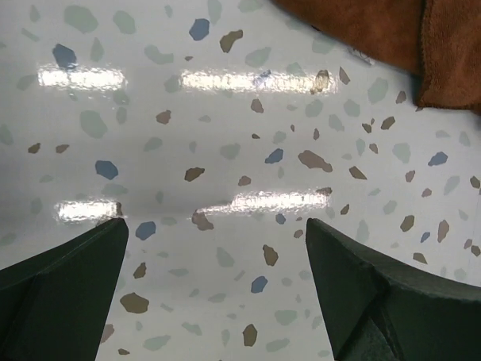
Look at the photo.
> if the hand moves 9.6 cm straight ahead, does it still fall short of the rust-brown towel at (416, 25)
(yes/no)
Yes
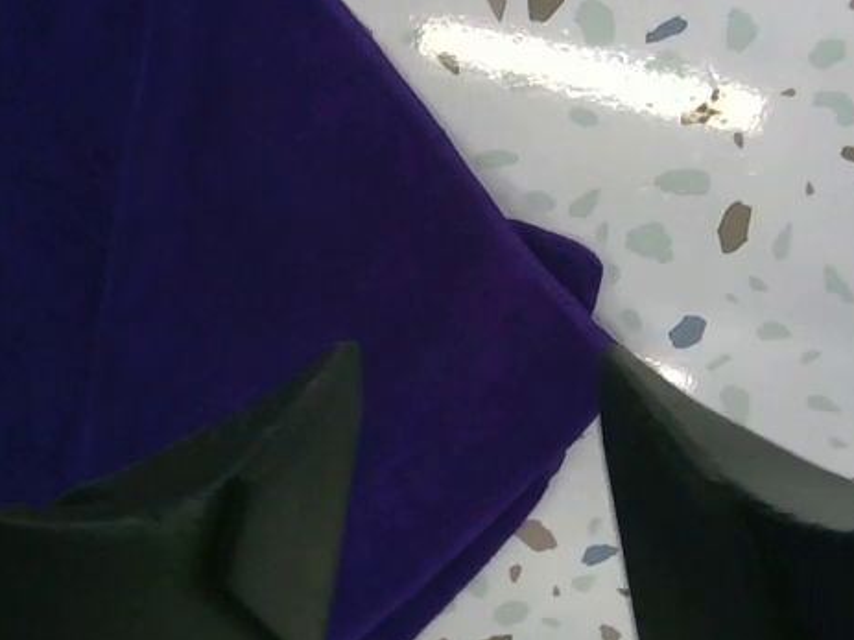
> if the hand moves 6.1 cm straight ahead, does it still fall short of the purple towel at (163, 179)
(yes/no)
Yes
